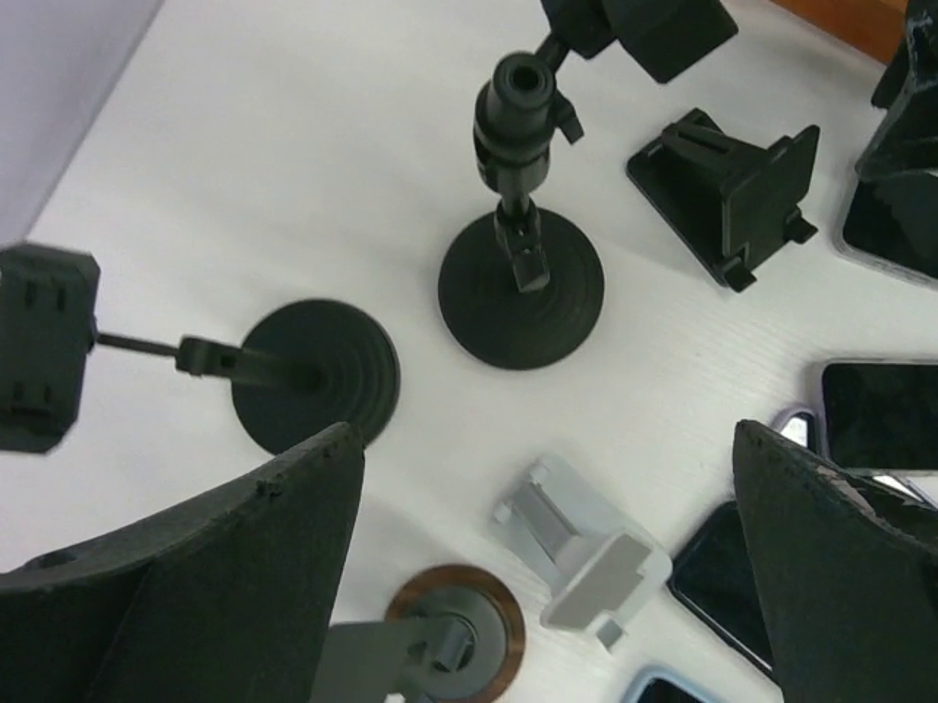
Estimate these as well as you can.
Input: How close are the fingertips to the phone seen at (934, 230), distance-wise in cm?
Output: Around 39.9 cm
